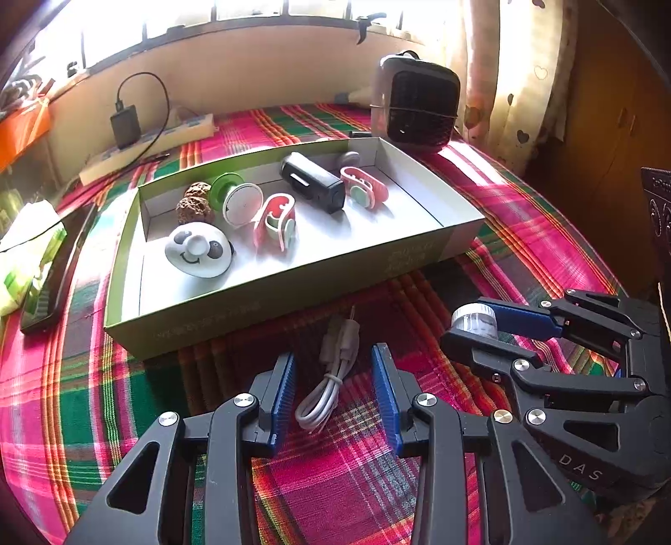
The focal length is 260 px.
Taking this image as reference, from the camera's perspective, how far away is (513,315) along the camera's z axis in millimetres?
119

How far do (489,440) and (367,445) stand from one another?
0.199ft

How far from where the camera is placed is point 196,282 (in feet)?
0.488

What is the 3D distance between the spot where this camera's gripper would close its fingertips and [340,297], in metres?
0.034

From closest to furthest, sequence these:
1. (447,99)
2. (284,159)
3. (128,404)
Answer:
(128,404), (284,159), (447,99)

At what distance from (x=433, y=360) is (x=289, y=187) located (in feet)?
0.606

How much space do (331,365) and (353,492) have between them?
0.211 feet

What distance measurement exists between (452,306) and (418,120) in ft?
0.804

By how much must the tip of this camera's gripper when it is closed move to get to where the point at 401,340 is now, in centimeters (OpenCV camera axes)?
(3.7, -0.4, 0.8)

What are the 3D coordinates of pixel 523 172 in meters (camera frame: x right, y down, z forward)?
(0.701, -0.419, 0.707)

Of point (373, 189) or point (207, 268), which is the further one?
point (373, 189)

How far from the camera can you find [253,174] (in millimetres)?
210

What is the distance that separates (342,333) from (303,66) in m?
0.545

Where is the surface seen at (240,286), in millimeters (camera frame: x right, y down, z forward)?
(-41, 1, 107)

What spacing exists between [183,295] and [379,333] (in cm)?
12.0

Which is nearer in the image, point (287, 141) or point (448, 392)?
point (448, 392)

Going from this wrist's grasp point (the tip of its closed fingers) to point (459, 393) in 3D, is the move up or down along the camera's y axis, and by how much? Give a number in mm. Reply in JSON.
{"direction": "down", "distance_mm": 23}

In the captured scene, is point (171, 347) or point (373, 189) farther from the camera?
point (373, 189)

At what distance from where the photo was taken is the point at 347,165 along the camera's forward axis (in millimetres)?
228

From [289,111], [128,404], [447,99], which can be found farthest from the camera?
[289,111]

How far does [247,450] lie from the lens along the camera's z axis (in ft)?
0.207

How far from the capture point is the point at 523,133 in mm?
582

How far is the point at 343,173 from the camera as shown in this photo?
0.210m

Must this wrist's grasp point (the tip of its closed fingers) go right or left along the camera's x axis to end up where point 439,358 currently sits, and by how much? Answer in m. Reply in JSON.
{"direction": "right", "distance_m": 0.059}

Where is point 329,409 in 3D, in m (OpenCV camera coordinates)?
(-0.002, 0.057, 0.109)

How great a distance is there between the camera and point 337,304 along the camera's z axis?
149mm

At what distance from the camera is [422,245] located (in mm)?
146
